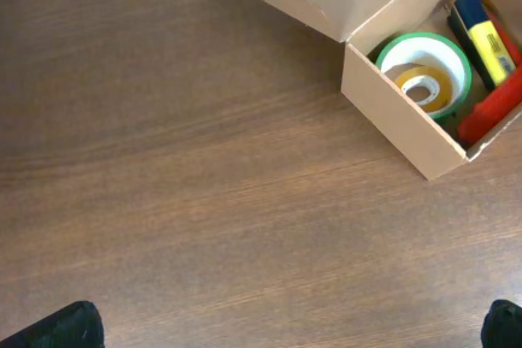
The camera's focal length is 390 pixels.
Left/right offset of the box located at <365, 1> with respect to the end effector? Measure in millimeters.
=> Right 58 millimeters
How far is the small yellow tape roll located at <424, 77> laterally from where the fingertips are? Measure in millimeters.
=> Right 132 millimeters
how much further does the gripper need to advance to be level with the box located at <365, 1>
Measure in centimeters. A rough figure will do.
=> 29 centimeters
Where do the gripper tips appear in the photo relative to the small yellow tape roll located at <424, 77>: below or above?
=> Below
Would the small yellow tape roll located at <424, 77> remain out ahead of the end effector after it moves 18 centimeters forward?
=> Yes
